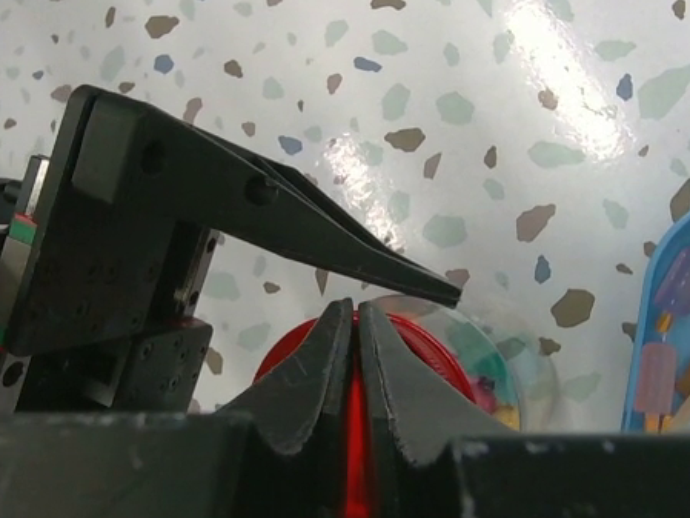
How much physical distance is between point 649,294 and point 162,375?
0.165 meters

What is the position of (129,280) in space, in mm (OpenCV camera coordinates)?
(-57, 6, 161)

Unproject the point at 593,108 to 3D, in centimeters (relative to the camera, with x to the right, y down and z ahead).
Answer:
(10.8, -6.5, 25.6)

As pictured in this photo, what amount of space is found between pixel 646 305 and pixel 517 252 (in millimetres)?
71

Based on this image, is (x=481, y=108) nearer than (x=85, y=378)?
No

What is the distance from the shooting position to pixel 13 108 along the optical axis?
0.427m

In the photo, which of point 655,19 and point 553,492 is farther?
point 655,19

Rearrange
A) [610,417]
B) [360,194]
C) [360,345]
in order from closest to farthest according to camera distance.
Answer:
[360,345], [610,417], [360,194]

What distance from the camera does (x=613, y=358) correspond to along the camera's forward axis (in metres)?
0.247

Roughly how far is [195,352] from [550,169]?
6.58 inches

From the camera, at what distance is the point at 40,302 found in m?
0.133

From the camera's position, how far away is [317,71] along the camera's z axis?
1.047 feet

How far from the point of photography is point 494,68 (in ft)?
0.909

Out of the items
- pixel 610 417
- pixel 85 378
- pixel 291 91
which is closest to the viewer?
pixel 85 378

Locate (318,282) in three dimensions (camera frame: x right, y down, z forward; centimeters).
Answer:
(-1.3, 1.2, 31.0)

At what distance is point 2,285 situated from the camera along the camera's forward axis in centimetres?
13.1

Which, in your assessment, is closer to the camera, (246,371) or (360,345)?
(360,345)

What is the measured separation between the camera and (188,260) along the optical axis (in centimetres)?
20.3

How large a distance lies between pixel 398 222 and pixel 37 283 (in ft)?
0.617

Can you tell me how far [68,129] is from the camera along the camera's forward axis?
0.126 metres

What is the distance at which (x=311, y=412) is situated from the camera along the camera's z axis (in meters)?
0.082

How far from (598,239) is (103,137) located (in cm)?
20.3
